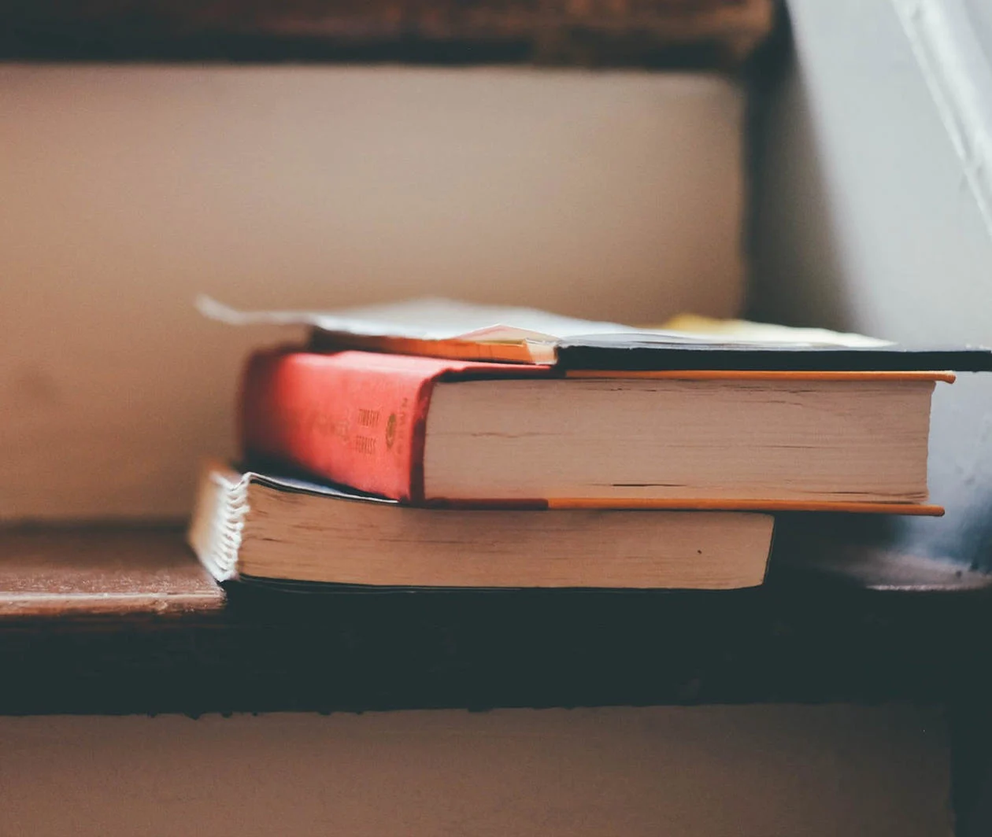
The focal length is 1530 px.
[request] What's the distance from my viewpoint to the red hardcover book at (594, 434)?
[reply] about 0.426 m
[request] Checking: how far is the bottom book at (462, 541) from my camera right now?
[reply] about 0.430 m
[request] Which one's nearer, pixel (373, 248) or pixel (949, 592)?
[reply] pixel (949, 592)
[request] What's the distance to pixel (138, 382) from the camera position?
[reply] about 0.601 m
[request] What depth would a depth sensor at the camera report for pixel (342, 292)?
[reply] about 0.619 m
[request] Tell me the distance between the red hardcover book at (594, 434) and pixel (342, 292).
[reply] about 0.220 m
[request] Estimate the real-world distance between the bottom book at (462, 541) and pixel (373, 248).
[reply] about 0.219 m
